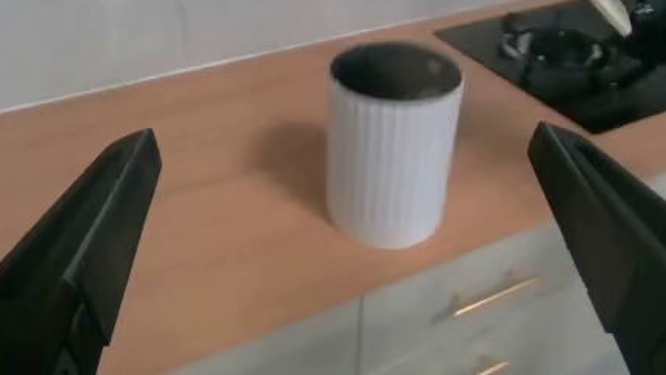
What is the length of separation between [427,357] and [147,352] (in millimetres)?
451

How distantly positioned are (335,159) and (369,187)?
0.049 metres

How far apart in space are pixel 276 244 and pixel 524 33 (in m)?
0.704

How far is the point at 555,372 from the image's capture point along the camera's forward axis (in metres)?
1.285

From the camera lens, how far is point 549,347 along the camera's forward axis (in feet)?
3.585

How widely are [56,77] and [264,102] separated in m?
0.368

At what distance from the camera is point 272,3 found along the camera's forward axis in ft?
3.074

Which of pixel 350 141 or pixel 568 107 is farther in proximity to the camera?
pixel 568 107

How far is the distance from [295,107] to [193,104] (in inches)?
6.89

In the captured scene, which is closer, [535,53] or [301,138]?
[301,138]

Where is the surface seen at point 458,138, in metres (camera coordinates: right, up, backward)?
(0.191, 0.076, -0.769)

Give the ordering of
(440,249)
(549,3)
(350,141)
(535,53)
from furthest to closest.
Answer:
1. (549,3)
2. (535,53)
3. (440,249)
4. (350,141)

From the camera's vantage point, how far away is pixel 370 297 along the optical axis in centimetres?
57.4

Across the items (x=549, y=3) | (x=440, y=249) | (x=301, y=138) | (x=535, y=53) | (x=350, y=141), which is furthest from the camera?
(x=549, y=3)

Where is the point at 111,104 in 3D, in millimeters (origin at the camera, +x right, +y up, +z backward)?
(-381, 144, -841)

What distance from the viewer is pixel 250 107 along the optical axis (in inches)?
32.77

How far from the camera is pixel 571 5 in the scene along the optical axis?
1.162 m

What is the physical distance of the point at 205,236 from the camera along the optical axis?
609mm

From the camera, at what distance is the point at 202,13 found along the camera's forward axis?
887 millimetres

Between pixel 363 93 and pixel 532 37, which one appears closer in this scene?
pixel 363 93

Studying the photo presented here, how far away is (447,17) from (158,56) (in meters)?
0.637

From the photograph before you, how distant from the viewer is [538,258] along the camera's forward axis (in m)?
0.734

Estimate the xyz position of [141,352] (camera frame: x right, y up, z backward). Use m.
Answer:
(-0.190, -0.163, -0.493)
